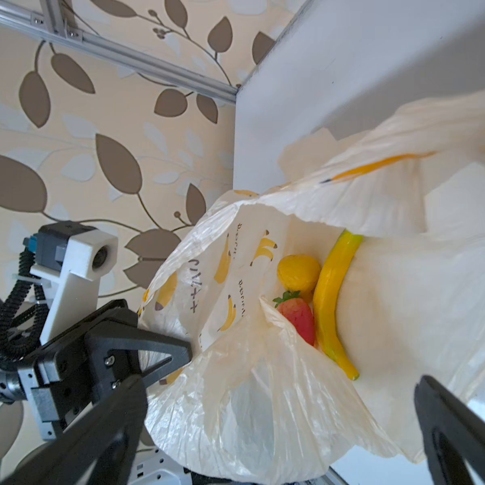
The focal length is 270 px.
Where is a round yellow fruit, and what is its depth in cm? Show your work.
Location: (298, 272)
Edges: (294, 291), (302, 254)
Size in pixels = sqrt((302 - 294)**2 + (291 - 254)**2) = 38 px
Real size ~ 5.4 cm
Distance from the camera = focal length * real size / size in pixels = 270 * 5.4 / 38 = 38.4 cm
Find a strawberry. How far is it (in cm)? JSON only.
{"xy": [299, 316], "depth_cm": 37.2}
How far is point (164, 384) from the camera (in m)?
0.231
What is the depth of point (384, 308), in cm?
31.8
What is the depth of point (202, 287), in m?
0.241
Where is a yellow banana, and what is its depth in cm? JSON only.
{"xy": [334, 294], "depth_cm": 37.7}
